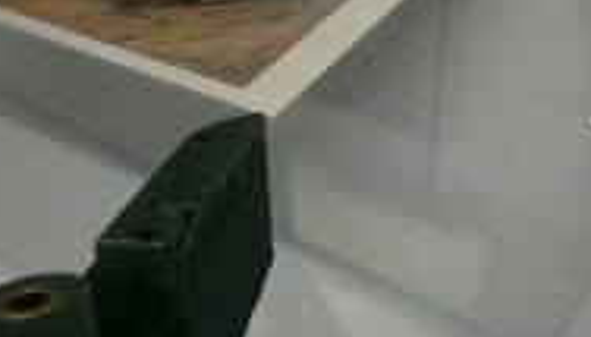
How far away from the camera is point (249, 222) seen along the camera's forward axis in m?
0.092

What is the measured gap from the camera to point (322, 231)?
0.187 metres

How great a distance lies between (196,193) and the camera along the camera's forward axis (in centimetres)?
7.9

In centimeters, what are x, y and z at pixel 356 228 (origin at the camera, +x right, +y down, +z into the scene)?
(1.7, 1.6, 18.3)

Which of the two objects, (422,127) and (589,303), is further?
(422,127)

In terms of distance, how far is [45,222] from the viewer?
0.742ft

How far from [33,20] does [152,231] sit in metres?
0.146

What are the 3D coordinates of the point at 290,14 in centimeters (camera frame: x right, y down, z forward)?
(-0.1, -3.9, 17.4)

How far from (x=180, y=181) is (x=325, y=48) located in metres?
0.084

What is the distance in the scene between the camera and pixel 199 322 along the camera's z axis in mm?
74

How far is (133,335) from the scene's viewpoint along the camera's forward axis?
0.071 metres

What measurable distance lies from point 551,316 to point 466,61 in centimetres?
8.3

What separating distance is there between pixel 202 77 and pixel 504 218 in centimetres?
8.2

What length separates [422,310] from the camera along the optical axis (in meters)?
0.164

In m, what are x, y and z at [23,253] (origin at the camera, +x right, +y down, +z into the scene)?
(-0.079, 0.025, 0.222)

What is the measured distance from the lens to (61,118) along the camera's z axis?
253 mm

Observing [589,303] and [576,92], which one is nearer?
[589,303]

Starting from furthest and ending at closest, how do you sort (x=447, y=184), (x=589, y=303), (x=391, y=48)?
(x=391, y=48), (x=447, y=184), (x=589, y=303)

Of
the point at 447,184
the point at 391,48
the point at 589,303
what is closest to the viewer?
the point at 589,303

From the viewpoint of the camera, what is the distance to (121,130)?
0.240m

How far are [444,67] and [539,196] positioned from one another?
54mm

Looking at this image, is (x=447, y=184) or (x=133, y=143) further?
(x=133, y=143)

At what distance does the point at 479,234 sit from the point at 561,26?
7.6cm
